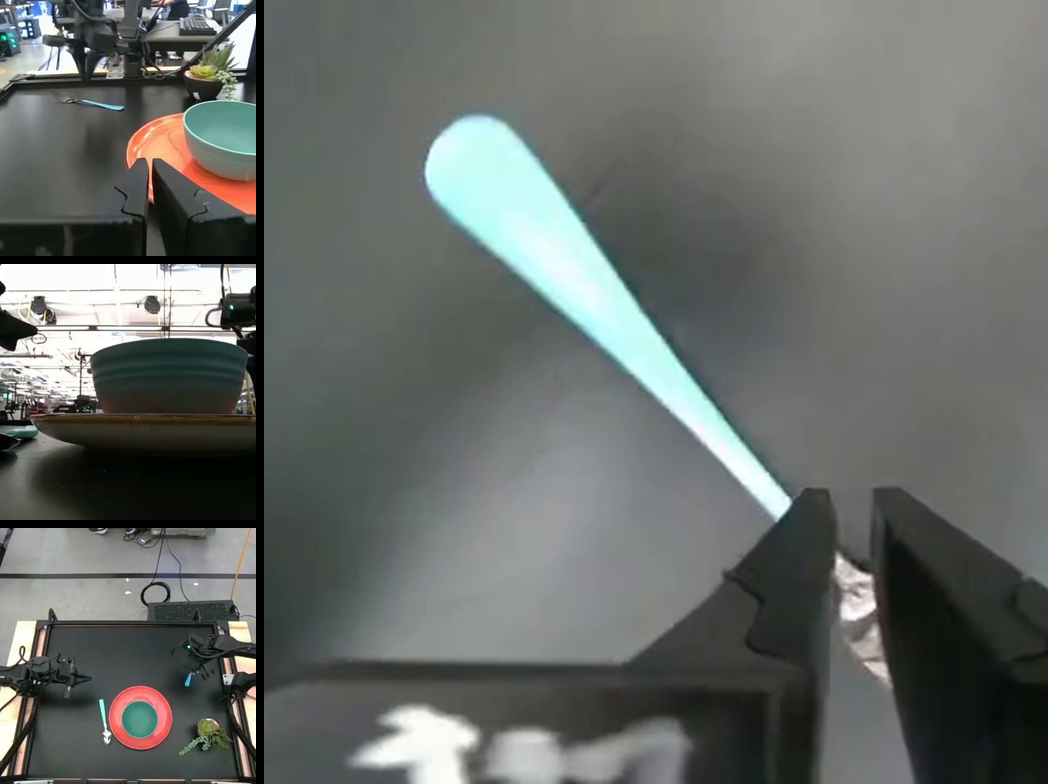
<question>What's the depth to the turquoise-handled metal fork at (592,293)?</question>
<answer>Somewhere near 0.152 metres.</answer>
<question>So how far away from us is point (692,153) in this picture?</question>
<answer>Close to 0.147 metres.</answer>
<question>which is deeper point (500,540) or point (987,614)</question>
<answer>The farther one is point (500,540).</answer>
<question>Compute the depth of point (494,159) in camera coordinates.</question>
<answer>It's about 0.144 metres away.</answer>
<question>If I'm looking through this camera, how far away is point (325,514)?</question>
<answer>0.163 metres.</answer>
